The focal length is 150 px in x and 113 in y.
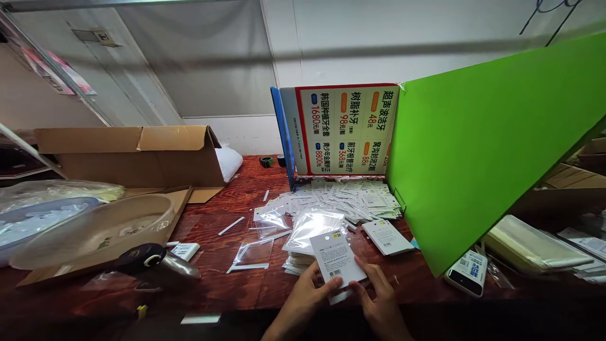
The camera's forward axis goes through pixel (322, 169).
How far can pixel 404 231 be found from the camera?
1.824 feet

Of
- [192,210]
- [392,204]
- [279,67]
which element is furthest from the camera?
[279,67]

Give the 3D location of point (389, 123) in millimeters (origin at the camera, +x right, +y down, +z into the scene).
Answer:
(315, -285, 705)

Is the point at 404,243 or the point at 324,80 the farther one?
the point at 324,80

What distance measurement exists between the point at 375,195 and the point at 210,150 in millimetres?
911

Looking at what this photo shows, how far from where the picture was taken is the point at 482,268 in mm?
412

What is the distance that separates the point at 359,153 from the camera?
82.9cm

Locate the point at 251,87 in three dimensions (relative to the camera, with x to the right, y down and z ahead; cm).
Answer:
(-78.2, -118.8, 164.3)

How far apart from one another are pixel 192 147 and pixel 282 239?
74.8 cm

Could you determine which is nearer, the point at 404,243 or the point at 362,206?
the point at 404,243

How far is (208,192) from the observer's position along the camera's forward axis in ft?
2.88

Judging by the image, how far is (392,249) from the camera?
45.9 cm

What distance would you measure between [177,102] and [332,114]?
222.0 centimetres

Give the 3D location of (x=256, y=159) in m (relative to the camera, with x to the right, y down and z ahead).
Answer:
(-0.601, -0.112, 1.363)

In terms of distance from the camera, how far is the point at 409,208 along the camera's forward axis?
564mm

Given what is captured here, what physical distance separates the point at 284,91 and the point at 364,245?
834 millimetres

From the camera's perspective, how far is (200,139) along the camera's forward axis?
0.76 metres

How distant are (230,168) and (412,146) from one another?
1.03 meters

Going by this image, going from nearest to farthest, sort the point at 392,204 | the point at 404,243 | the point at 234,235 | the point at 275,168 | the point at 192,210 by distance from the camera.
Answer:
the point at 404,243 → the point at 234,235 → the point at 392,204 → the point at 192,210 → the point at 275,168

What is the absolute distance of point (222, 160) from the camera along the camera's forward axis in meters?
1.01

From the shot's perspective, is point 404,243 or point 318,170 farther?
point 318,170

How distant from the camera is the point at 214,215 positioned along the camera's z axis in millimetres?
690

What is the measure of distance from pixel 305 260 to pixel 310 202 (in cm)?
30.5
